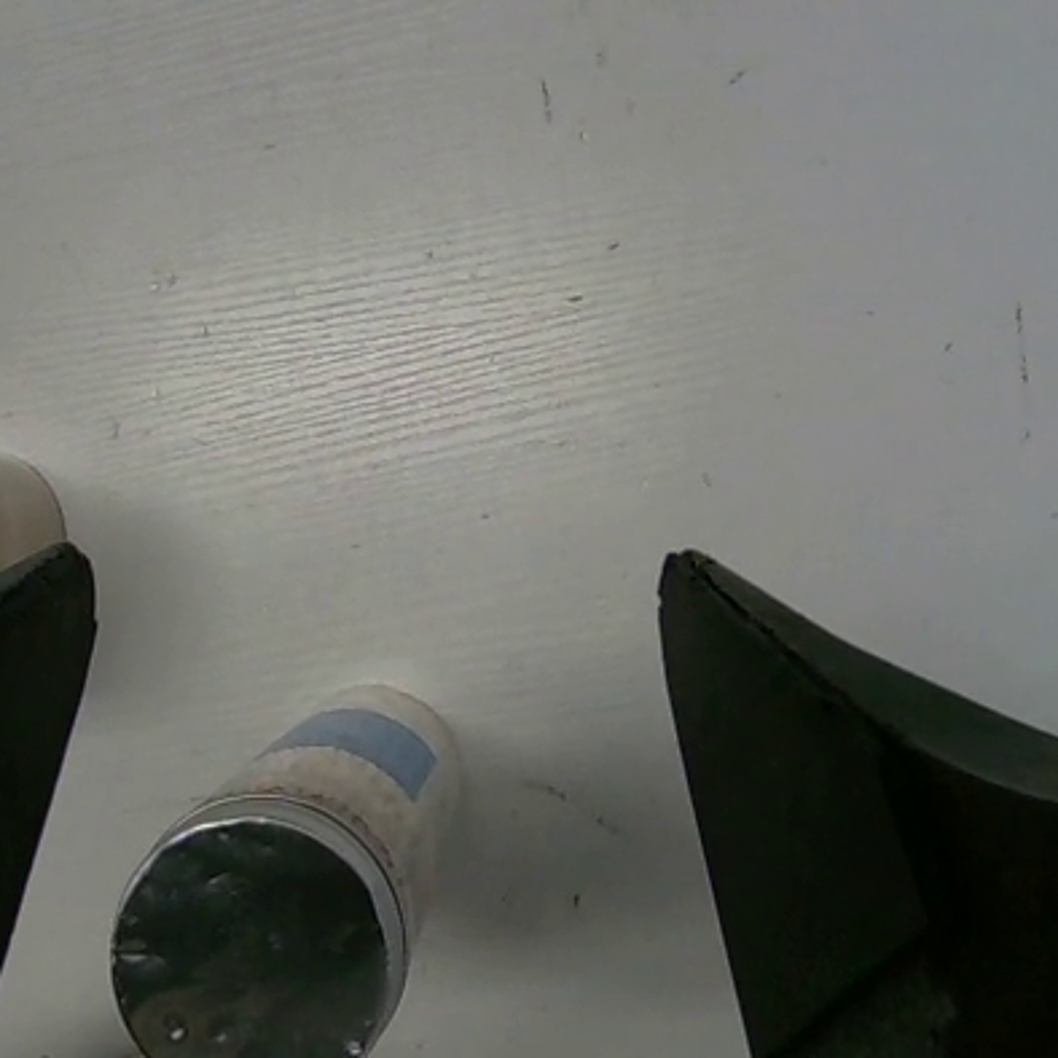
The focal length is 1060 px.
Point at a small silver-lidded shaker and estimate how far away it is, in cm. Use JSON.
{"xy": [267, 925], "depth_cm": 20.1}
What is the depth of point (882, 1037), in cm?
8.1
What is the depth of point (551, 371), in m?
0.351
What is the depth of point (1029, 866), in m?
0.061
